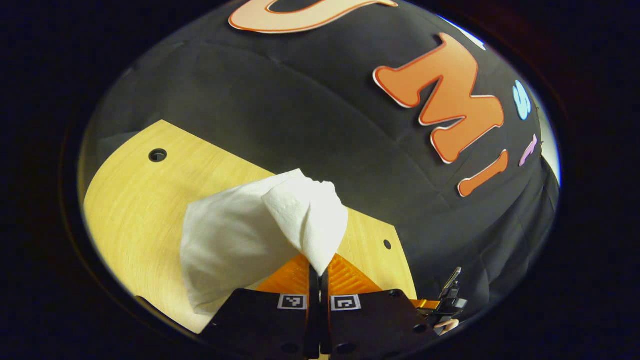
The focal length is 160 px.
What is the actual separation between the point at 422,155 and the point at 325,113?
314 millimetres

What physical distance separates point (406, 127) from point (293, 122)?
284 mm

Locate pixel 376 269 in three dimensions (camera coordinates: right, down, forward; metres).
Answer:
(0.189, 0.330, 0.441)

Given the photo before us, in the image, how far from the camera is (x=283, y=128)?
0.37m

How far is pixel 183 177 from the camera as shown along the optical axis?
0.925ft

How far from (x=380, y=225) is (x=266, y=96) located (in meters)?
0.69

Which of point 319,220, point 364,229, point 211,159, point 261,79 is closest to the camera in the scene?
point 319,220

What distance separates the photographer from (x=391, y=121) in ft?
1.11

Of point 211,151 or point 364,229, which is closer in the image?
point 211,151

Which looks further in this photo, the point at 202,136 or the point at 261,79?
the point at 202,136

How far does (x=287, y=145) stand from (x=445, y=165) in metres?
0.51

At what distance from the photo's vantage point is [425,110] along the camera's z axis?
29.6 cm

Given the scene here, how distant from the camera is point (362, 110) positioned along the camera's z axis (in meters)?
0.32

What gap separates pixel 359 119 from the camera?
34.3cm

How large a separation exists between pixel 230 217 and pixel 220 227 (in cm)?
2.8

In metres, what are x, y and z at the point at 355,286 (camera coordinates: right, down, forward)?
(0.024, 0.079, 0.085)

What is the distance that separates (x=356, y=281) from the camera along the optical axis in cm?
9.0

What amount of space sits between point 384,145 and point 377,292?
0.40 meters

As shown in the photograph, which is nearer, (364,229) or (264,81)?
(264,81)

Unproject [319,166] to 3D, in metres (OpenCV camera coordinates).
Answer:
(-0.002, -0.054, 0.458)

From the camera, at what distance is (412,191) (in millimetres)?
527

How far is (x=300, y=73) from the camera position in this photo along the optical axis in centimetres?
26.0

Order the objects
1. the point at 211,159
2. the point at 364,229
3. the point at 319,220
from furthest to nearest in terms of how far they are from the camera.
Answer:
the point at 364,229
the point at 211,159
the point at 319,220
